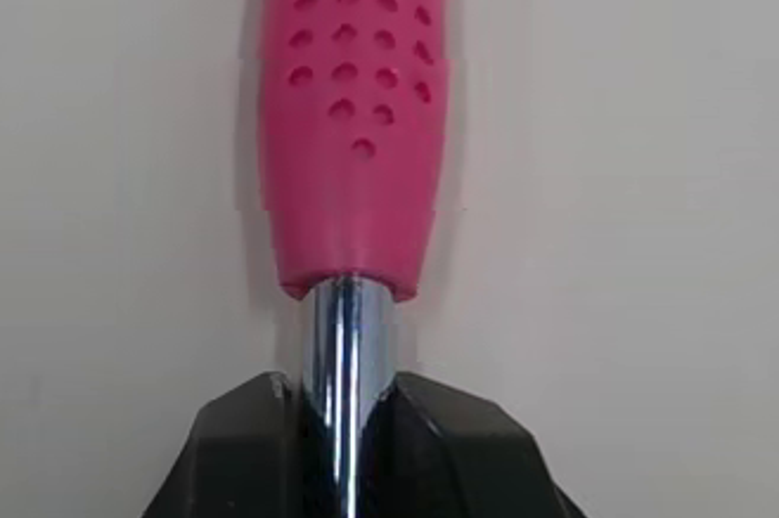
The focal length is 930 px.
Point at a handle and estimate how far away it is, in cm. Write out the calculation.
Location: (356, 74)
Endpoints: (266, 28), (441, 28)
Size in the image = 441 - 266 = 175 px
True size ≈ 2.0 cm
Distance from the camera = focal length × true size / size in the image = 930 × 2.0 / 175 = 10.6 cm
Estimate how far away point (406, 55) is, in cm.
10.0
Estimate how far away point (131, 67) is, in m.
0.113
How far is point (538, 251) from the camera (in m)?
0.106
